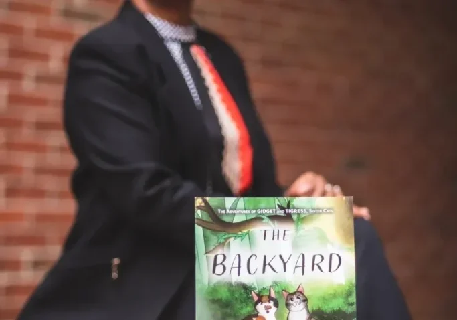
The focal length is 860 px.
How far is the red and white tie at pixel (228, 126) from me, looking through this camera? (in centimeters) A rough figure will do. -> Approx. 213 centimeters
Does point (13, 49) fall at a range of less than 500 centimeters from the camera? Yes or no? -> Yes
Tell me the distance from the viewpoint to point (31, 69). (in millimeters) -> Approx. 2624 millimeters
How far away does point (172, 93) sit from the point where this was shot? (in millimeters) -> Approx. 2057 millimeters
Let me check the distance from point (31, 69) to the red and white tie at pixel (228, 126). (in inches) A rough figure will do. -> Approx. 32 inches
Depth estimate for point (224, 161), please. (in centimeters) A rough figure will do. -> Approx. 209 centimeters
